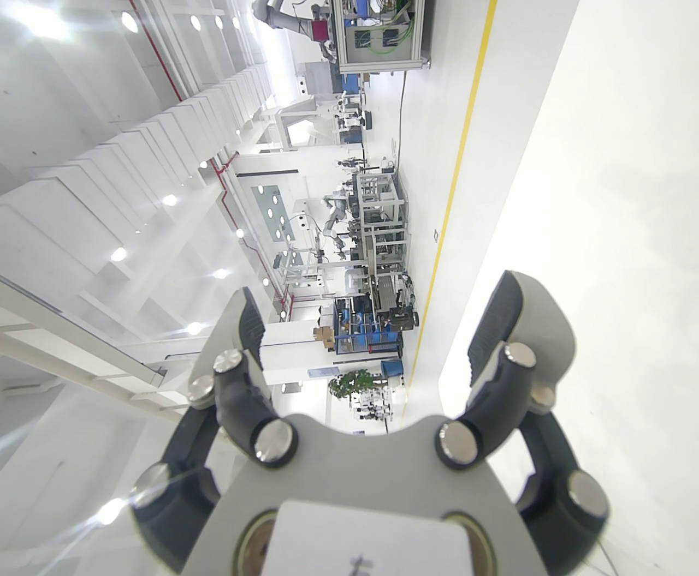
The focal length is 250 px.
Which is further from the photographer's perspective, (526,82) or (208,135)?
(208,135)

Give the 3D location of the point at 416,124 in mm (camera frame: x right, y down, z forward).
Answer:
(588, -1848, 3076)

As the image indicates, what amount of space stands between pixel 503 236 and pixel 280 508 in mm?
415

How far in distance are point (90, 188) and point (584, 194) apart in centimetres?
443.2

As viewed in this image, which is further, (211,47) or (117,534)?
(211,47)

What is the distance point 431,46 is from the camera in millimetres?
2428

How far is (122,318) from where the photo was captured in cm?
326.9

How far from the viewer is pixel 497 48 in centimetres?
142.4

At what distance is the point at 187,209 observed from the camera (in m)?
4.435

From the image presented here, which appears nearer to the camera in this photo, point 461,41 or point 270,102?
point 461,41

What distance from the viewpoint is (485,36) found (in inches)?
60.59

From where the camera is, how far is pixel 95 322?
124.87 inches

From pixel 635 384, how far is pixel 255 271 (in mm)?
6977

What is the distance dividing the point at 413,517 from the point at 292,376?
6.690 metres

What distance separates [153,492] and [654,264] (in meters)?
0.298

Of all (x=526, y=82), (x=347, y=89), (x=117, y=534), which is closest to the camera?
(x=526, y=82)

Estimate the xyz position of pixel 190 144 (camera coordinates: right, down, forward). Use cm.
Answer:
(-303.0, -210.6, 408.6)

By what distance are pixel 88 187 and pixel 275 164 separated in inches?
144.70

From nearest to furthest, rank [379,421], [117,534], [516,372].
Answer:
[516,372], [117,534], [379,421]

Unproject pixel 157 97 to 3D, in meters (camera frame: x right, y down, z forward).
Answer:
(-3.663, -2.953, 4.182)

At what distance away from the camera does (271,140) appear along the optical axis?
6202 mm

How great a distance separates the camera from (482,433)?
0.061 meters

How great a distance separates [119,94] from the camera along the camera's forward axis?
11.836 feet
